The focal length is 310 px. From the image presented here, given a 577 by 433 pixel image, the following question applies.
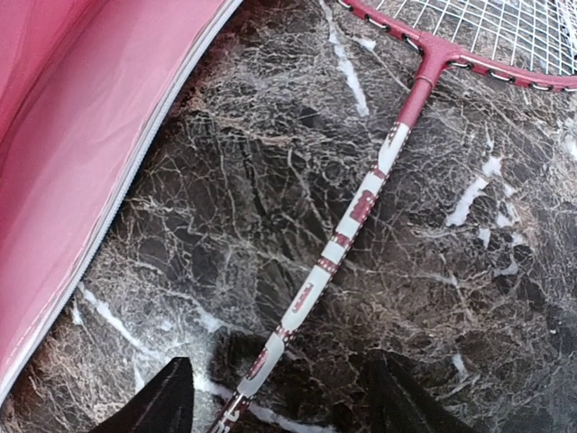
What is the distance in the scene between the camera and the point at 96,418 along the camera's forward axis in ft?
0.35

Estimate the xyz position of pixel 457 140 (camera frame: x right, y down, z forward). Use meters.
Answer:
(0.072, -0.031, 0.109)

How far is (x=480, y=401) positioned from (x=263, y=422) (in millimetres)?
83

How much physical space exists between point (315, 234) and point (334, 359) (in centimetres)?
4.6

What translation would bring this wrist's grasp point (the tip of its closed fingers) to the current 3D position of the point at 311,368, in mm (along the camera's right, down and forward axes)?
(11, 2, 6)

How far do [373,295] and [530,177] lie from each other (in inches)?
3.35

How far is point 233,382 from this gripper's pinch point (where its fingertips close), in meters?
0.02

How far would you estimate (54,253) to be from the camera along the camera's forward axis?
130mm

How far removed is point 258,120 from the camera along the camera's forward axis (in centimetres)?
12.5

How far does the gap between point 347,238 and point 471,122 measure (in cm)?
7.8

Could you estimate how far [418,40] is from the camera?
0.10 metres

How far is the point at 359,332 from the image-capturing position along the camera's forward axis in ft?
0.33

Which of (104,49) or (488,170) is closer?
(488,170)

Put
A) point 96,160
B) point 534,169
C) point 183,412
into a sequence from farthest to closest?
1. point 96,160
2. point 534,169
3. point 183,412

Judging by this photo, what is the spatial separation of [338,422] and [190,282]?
0.08 m

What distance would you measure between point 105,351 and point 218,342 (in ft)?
0.19

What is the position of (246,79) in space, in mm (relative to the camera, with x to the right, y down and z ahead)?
(-15, -62, 131)

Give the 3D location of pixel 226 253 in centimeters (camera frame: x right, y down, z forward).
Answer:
(-2.0, 1.4, 11.5)

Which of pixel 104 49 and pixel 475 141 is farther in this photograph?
pixel 104 49

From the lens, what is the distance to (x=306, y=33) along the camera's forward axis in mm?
132

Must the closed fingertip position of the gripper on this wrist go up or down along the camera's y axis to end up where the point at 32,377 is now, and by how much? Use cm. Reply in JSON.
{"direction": "down", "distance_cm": 3.7}

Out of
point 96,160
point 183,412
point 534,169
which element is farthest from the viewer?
point 96,160

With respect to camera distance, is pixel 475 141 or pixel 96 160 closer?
pixel 475 141

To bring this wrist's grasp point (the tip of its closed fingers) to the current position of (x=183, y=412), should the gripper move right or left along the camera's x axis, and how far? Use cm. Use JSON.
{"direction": "left", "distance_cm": 3.0}

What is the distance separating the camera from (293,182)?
11.6cm

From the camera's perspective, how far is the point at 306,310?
3.56 inches

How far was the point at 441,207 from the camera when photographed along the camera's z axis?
105mm
